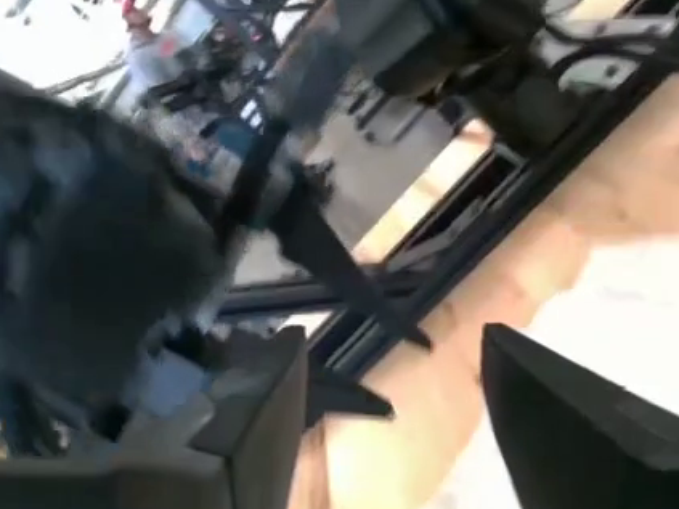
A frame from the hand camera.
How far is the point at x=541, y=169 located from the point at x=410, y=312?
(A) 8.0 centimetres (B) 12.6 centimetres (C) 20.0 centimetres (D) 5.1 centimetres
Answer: B
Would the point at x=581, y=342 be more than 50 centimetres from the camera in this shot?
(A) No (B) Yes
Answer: A
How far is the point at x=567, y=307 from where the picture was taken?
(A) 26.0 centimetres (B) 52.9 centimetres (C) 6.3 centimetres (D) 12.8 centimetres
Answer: A
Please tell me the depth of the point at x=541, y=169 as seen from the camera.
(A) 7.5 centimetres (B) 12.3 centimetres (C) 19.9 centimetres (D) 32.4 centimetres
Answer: D
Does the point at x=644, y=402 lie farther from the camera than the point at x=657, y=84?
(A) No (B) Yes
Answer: A
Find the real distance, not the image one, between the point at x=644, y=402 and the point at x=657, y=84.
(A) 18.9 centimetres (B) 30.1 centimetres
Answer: B
